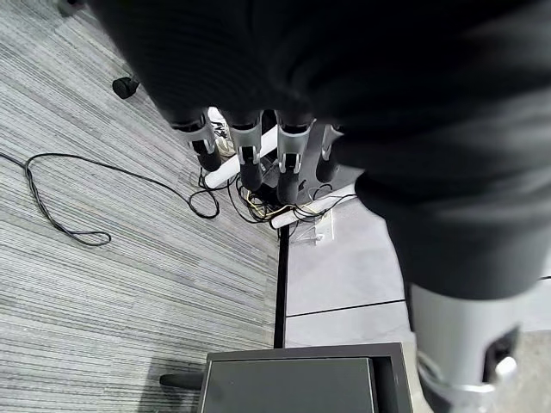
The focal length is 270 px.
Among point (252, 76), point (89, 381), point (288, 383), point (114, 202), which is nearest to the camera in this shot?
point (252, 76)

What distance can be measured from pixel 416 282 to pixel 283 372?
38.5 cm

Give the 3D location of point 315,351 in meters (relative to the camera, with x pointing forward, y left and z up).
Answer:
(0.394, -0.051, -0.191)

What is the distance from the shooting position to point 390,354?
332 millimetres

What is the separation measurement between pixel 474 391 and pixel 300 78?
4.71 inches

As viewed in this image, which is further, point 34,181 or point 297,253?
point 297,253

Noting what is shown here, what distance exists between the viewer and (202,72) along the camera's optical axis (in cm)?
6.7

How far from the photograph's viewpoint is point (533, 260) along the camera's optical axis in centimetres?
6.7

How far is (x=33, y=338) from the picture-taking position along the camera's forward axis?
1.632ft

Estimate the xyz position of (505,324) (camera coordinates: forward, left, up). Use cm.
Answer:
(8.0, -6.8, -3.1)

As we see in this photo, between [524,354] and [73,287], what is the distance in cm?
98.6

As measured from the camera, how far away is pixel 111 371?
0.585 meters

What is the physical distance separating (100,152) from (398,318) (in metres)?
0.929

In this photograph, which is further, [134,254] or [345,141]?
[134,254]

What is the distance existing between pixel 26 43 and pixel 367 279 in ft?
3.658

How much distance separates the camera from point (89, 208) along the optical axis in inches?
25.35

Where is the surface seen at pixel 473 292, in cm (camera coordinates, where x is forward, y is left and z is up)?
(7.4, -5.4, -2.0)

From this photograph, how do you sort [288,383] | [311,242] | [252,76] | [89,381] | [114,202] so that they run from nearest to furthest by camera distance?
1. [252,76]
2. [288,383]
3. [89,381]
4. [114,202]
5. [311,242]

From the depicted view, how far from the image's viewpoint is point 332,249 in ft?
3.192

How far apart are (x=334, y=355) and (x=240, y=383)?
17.8 centimetres

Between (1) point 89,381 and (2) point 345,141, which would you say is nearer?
(2) point 345,141

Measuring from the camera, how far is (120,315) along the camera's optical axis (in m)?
0.632

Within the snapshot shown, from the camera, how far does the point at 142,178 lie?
2.557 feet
